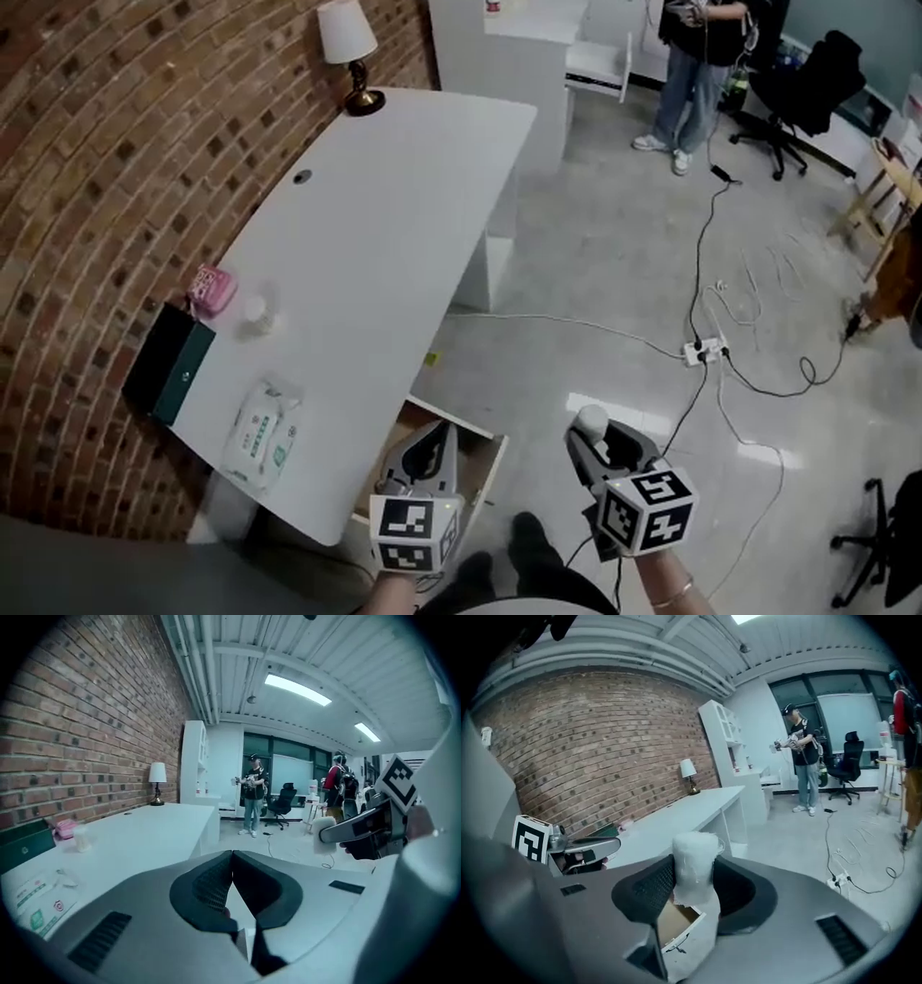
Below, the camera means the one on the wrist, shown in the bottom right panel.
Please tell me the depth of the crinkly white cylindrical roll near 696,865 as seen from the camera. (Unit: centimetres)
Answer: Its depth is about 9.4 centimetres.
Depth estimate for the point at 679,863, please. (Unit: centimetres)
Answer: Roughly 9.7 centimetres from the viewpoint.
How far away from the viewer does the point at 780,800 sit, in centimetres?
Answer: Close to 190.4 centimetres.
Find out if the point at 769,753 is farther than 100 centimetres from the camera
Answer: Yes.
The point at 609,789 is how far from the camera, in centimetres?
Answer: Estimated at 74.6 centimetres.
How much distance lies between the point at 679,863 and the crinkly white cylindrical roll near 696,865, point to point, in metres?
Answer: Somewhere around 0.017 metres.
